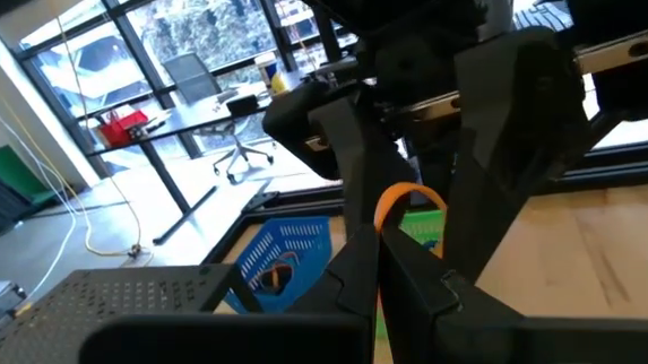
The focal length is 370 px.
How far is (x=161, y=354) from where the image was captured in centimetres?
3.7

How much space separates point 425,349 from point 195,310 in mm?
260

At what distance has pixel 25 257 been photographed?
3.378m

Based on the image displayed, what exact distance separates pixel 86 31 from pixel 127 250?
233.7 centimetres

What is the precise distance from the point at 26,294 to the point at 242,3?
2792 mm

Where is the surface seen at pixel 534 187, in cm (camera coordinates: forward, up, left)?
(12.9, -0.2, -7.7)

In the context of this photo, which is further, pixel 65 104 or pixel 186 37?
pixel 65 104

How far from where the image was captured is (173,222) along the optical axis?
2957 mm

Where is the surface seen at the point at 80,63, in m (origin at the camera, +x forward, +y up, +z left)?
(3.863, 1.223, 2.509)

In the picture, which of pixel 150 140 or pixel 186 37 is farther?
pixel 186 37

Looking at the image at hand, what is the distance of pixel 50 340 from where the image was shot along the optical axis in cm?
31.6

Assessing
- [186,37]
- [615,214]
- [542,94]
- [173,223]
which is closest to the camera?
[542,94]

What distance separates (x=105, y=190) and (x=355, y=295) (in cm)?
483.6

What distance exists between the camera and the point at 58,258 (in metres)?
3.131

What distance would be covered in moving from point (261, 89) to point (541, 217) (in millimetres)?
1859

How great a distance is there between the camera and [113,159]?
4.166 metres

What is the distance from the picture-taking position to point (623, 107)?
13.1cm

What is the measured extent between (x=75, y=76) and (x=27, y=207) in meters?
1.571

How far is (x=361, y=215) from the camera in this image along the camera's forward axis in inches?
5.60

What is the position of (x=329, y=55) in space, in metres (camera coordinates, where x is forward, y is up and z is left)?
(1.117, 0.386, -0.019)

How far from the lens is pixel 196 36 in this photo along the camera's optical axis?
340.2 centimetres

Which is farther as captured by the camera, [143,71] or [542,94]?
[143,71]

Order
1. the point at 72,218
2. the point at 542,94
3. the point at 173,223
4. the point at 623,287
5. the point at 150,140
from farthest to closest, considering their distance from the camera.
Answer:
1. the point at 72,218
2. the point at 173,223
3. the point at 150,140
4. the point at 623,287
5. the point at 542,94
